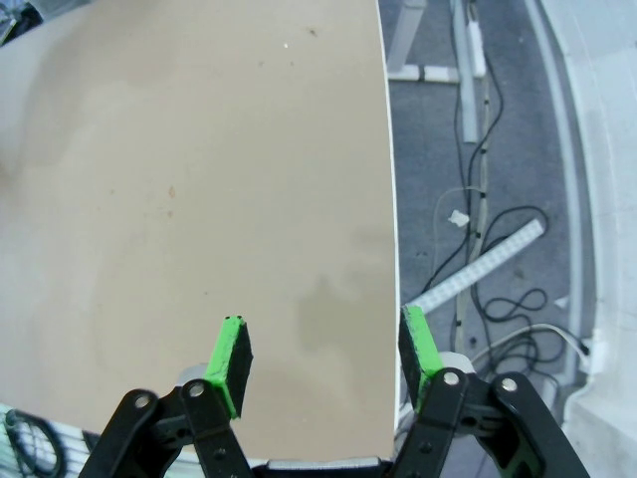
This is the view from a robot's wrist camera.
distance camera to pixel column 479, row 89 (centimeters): 119.2
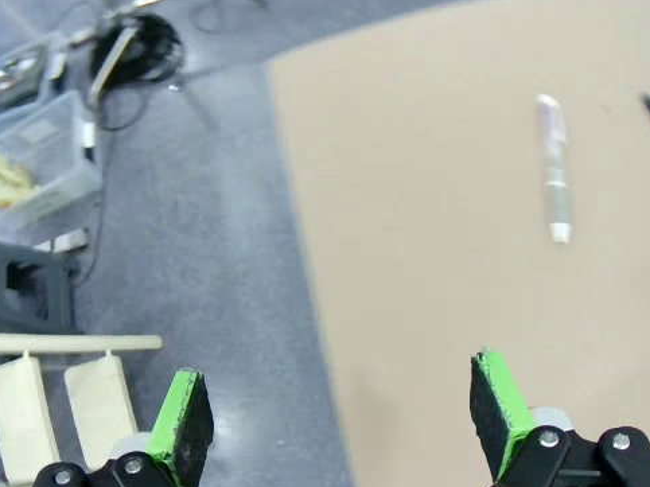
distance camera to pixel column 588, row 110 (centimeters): 41.6
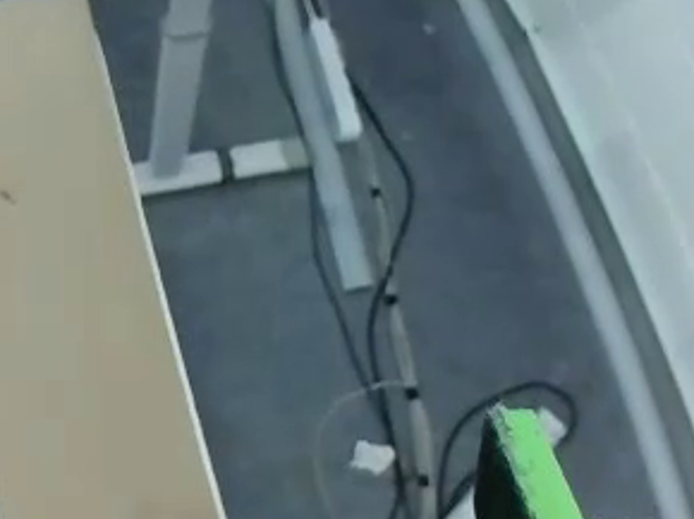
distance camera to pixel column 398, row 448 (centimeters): 137.6
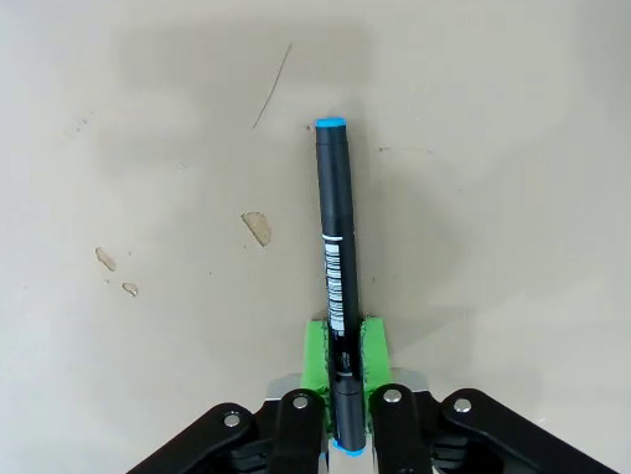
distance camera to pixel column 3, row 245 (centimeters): 15.1
